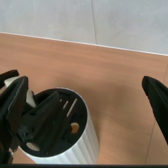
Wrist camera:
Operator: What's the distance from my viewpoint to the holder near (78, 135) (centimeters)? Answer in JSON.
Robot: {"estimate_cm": 27}
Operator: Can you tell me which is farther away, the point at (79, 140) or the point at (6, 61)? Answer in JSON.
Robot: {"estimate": "point at (6, 61)"}
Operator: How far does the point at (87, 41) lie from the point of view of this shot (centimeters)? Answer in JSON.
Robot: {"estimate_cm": 78}
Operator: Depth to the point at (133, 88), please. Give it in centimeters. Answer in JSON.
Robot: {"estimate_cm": 57}
